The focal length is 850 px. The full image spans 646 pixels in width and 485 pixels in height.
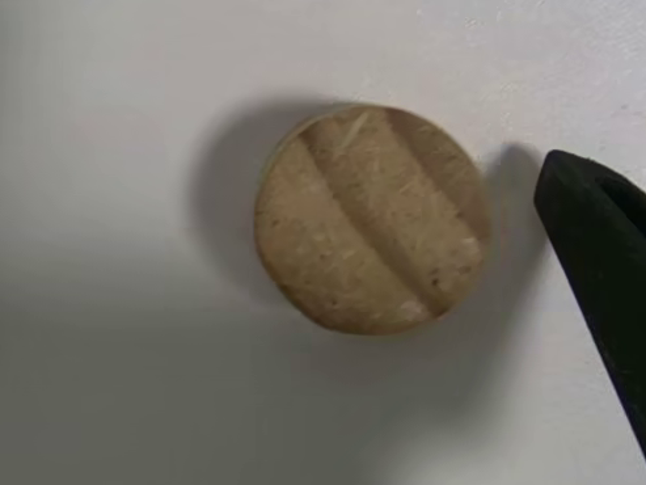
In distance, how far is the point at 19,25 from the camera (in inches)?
5.38

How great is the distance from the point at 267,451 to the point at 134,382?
0.03m

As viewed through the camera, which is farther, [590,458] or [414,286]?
[590,458]

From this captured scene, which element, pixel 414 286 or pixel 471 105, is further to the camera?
pixel 471 105

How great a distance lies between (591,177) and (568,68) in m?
0.03

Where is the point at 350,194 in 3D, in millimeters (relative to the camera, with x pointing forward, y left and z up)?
(119, -3, 7)

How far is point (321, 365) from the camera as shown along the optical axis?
14.9 centimetres

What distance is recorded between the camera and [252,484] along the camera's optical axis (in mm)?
153

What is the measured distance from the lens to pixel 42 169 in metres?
0.14

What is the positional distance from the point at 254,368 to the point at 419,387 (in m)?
0.03

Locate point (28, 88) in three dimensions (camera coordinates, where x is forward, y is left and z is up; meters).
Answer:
(0.139, 0.051, 0.027)

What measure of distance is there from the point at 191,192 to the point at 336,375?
0.04 meters

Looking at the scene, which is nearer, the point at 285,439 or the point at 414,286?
the point at 414,286

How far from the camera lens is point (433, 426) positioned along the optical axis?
6.02 inches

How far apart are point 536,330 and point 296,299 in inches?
1.90

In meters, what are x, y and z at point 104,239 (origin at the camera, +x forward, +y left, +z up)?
(0.144, 0.038, 0.000)

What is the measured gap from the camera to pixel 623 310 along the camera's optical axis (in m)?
0.11

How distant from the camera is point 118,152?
0.14 m

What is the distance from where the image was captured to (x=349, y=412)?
0.15m

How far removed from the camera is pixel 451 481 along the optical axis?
15.5 cm

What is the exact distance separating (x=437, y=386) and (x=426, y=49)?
0.06m
